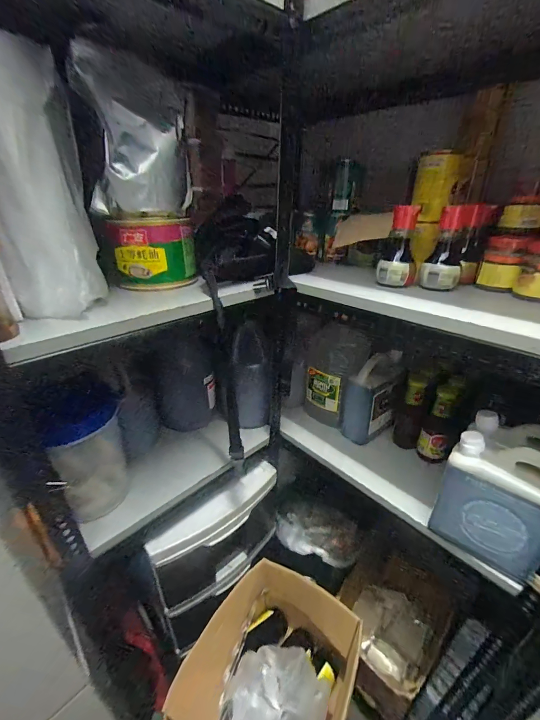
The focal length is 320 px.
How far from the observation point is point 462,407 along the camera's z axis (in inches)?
27.77

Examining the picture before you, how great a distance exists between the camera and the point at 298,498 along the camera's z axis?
1.141m

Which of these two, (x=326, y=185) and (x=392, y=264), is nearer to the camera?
(x=392, y=264)

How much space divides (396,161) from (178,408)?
0.729 metres

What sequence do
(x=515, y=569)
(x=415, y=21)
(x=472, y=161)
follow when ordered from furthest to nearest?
(x=472, y=161), (x=415, y=21), (x=515, y=569)

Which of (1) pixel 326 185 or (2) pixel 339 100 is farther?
(1) pixel 326 185

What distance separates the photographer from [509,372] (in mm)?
651

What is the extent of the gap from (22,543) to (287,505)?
32.18 inches

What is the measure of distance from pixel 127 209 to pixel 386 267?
446 mm

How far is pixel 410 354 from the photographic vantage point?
2.460ft

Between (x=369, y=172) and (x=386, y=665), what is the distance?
127.7 centimetres

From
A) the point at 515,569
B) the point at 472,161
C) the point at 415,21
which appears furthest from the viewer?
the point at 472,161

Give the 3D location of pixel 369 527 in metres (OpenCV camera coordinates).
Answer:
(0.356, 0.600, 1.150)

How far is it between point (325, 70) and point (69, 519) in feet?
2.917

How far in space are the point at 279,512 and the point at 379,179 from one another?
966 mm

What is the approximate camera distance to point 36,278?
41.4cm

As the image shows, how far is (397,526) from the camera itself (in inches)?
44.27

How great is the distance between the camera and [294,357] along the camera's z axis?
801mm

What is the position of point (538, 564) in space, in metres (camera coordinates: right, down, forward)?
(0.390, 0.298, 0.467)

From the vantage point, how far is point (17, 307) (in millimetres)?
415

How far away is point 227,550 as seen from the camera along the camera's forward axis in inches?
32.02

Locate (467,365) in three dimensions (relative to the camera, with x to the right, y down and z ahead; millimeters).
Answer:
(429, 12, 698)

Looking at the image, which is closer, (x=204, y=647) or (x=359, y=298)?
(x=359, y=298)
